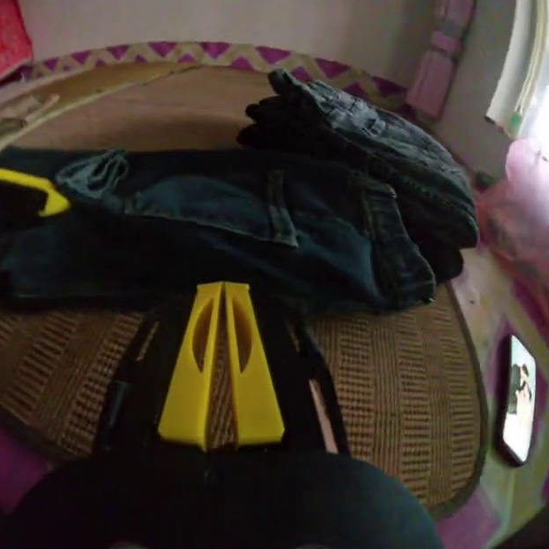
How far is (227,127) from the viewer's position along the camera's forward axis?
1.827ft

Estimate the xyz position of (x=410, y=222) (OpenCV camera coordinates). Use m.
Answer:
(0.203, -0.076, 0.346)

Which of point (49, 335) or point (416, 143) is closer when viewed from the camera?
point (49, 335)

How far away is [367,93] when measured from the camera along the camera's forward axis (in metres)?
1.59

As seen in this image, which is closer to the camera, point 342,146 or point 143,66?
point 342,146

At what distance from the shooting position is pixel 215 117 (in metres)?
0.61

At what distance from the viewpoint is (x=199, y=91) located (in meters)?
0.82

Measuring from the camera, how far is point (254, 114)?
1.270 ft

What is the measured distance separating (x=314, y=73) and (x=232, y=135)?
1611 mm

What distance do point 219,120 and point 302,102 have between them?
1.131ft

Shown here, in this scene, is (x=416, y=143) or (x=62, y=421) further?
(x=416, y=143)

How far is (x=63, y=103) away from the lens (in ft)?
2.06

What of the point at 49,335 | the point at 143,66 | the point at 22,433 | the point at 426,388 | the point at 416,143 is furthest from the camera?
the point at 143,66

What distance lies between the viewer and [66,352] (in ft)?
0.56

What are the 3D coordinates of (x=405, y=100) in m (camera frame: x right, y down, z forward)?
(1.062, -1.320, 1.568)

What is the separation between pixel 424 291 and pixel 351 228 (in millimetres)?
102

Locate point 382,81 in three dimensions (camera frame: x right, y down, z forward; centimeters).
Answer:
(88.3, -143.5, 152.0)

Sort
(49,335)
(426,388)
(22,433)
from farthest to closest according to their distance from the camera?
1. (426,388)
2. (49,335)
3. (22,433)

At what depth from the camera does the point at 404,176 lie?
339 millimetres

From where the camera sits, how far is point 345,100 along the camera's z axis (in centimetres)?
45.7

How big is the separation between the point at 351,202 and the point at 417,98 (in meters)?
1.68

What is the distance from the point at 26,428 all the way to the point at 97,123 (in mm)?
716

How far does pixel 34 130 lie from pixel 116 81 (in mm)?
736
